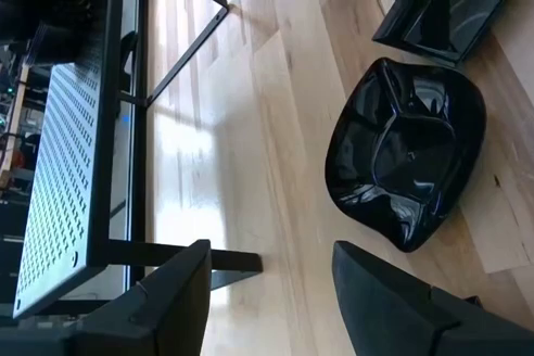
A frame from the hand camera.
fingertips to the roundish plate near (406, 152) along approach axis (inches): 3.3
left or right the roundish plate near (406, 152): right
